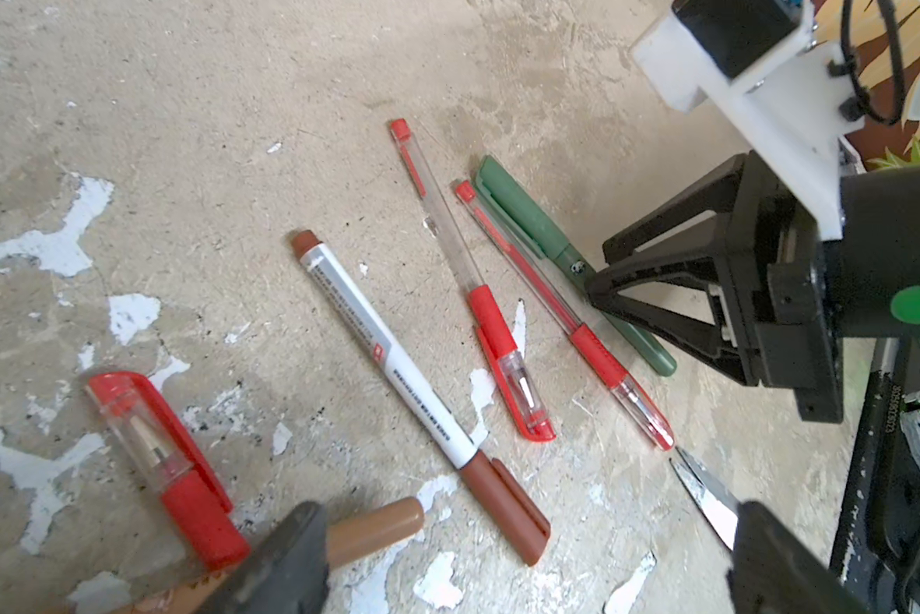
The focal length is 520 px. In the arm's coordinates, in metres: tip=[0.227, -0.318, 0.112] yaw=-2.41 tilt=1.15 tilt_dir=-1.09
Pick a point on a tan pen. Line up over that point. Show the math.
Tan pen: pixel (368, 525)
Going straight down, the gripper lands at: (377, 576)
Error right in the picture: about -0.010 m
Error up in the picture: about 0.011 m
Picture right, in the arm's axes = (cos(yaw), sin(yaw)) = (cos(-2.41), sin(-2.41)) = (-0.744, -0.668)
Picture up, in the arm's axes = (-sin(yaw), cos(yaw)) = (0.668, -0.744)
Move = error right * picture right + error up * picture up = -0.010 * (-0.744, -0.668) + 0.011 * (0.668, -0.744) = (0.015, -0.002) m
Target = tip + move = (0.227, -0.318) + (0.015, -0.002) = (0.242, -0.320) m
Distance to move = sqrt(0.015^2 + (-0.002)^2) = 0.015 m
Already lined up (within 0.02 m)? 0.015 < 0.02, so yes
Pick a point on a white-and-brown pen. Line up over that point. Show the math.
White-and-brown pen: pixel (384, 342)
Going straight down, the gripper lands at: (377, 576)
Error right in the picture: about -0.012 m
Error up in the picture: about 0.067 m
Picture right, in the arm's axes = (cos(yaw), sin(yaw)) = (cos(-2.41), sin(-2.41)) = (-0.744, -0.668)
Picture up, in the arm's axes = (-sin(yaw), cos(yaw)) = (0.668, -0.744)
Move = error right * picture right + error up * picture up = -0.012 * (-0.744, -0.668) + 0.067 * (0.668, -0.744) = (0.054, -0.042) m
Target = tip + move = (0.227, -0.318) + (0.054, -0.042) = (0.281, -0.360) m
Distance to move = sqrt(0.054^2 + (-0.042)^2) = 0.068 m
Already lined up (within 0.02 m)? 0.068 >= 0.02, so no
